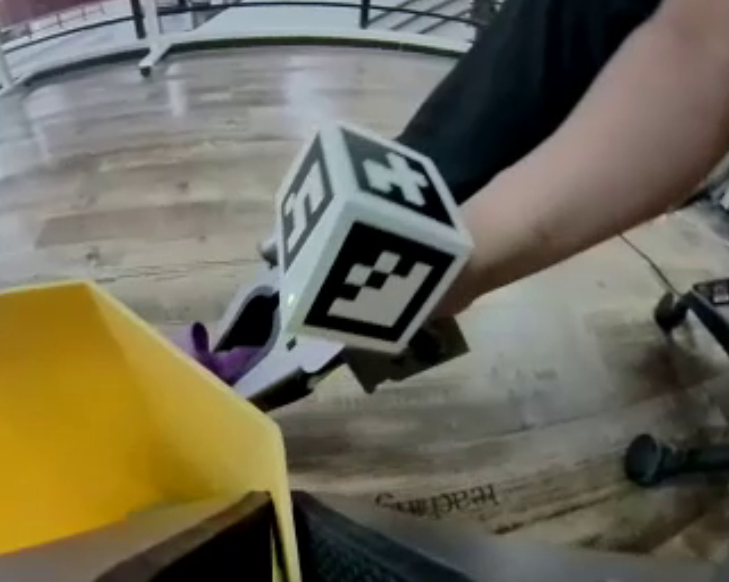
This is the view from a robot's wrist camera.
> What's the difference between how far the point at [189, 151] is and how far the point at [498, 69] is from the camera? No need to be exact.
Around 425 millimetres deeper.
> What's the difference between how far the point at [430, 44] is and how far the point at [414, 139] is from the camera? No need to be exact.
Around 1664 millimetres deeper.
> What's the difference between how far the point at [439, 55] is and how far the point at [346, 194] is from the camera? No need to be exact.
Around 2002 millimetres deeper.
